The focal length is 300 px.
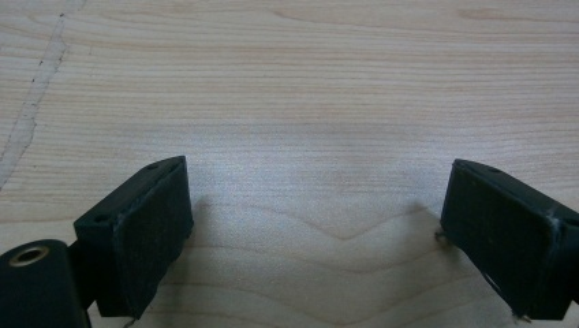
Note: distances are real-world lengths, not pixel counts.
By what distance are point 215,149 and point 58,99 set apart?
0.073m

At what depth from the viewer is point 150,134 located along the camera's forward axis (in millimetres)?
115

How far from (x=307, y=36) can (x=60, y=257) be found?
12.4 centimetres

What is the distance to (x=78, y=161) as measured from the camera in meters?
0.110

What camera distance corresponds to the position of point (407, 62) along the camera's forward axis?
0.429 ft

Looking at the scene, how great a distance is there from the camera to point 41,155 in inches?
4.37

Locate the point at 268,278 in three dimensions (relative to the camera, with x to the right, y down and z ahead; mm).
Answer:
(-7, 35, 92)

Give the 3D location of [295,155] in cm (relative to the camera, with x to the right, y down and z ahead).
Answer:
(0.2, -0.3, 11.0)

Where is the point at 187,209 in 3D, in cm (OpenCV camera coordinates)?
(-3.0, 1.3, 8.6)

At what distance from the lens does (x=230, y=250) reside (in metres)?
0.095

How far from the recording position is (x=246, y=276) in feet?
0.302

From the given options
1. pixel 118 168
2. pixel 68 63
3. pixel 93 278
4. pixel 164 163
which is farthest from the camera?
pixel 68 63

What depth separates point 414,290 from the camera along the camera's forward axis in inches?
3.55

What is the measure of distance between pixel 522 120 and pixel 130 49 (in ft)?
0.558

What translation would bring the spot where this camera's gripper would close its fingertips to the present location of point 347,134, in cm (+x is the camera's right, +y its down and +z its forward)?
(1.3, -1.9, 0.1)

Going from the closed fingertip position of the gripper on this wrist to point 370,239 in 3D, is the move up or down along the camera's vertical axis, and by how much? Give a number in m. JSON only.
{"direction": "down", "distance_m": 0.017}

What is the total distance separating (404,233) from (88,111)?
0.130m

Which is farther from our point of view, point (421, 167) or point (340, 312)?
point (421, 167)

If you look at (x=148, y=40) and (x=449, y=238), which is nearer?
(x=449, y=238)

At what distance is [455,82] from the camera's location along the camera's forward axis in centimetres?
12.6

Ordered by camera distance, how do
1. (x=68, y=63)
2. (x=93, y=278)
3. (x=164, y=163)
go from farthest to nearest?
1. (x=68, y=63)
2. (x=164, y=163)
3. (x=93, y=278)

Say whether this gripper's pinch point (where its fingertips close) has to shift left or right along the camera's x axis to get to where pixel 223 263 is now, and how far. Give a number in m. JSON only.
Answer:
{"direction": "left", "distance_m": 0.031}

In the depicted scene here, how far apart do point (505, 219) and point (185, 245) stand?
0.294 feet

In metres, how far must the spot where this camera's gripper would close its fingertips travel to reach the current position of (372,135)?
0.029

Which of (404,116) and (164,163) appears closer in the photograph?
(164,163)

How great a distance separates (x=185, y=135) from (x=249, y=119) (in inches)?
1.00

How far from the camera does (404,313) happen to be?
0.088 metres
